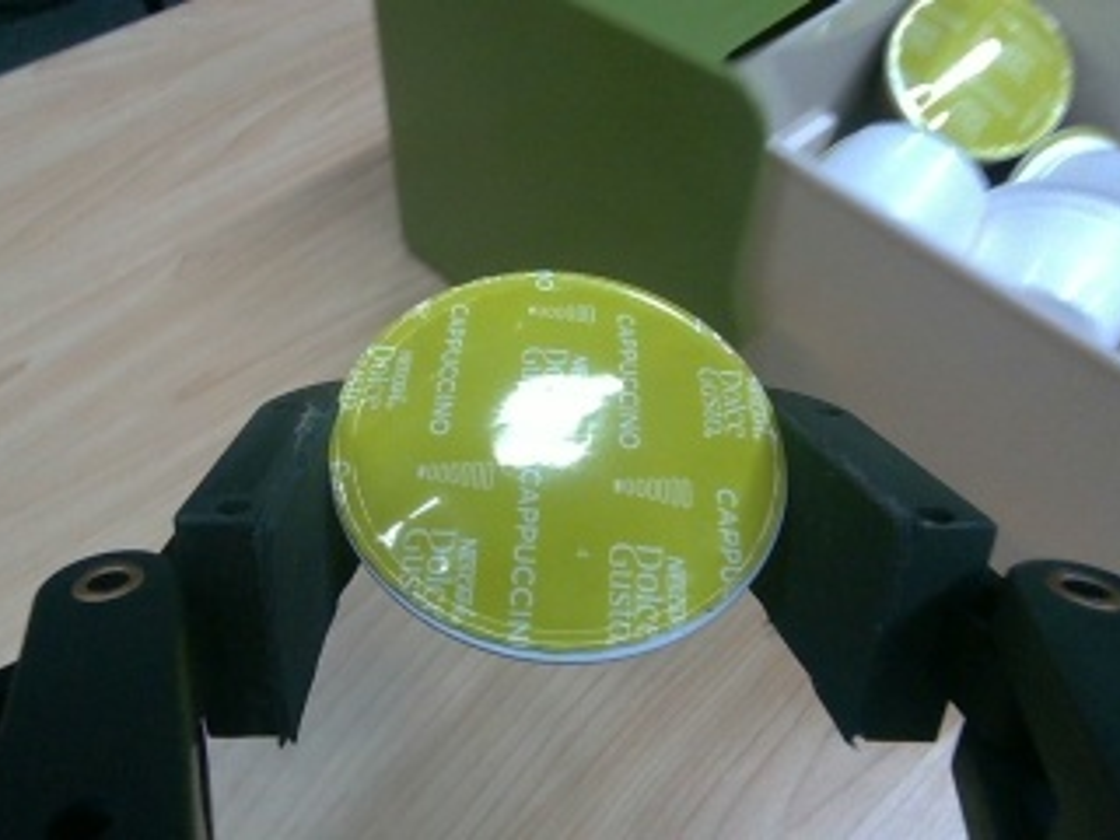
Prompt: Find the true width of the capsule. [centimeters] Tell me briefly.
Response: Close to 5.5 centimetres.

